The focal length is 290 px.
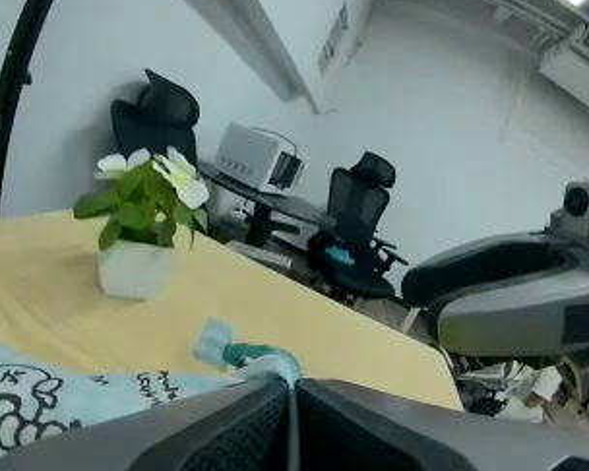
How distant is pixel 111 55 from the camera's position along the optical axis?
715 millimetres

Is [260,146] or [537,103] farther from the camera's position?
[537,103]

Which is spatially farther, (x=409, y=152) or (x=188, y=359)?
(x=409, y=152)

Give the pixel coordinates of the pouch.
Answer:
[4, 402]

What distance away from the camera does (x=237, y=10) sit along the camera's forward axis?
1109 millimetres

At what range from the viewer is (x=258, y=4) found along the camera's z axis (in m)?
1.029

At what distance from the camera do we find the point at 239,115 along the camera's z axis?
1.666m

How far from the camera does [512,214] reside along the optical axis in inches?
102.53

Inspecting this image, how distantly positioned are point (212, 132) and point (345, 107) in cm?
179.6

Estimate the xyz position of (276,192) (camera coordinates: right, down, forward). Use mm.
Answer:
(-89, -208, 1408)

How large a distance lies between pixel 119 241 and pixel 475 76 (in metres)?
3.424

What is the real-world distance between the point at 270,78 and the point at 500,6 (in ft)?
7.976

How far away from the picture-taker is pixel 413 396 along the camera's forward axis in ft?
0.974

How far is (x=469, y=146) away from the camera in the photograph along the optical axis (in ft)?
8.578

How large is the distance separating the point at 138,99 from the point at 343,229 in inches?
57.93

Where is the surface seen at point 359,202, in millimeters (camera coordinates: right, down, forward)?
(447, -227, 1986)

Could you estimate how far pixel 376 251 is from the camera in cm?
221.1

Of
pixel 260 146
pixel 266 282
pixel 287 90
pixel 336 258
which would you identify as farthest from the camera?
pixel 287 90
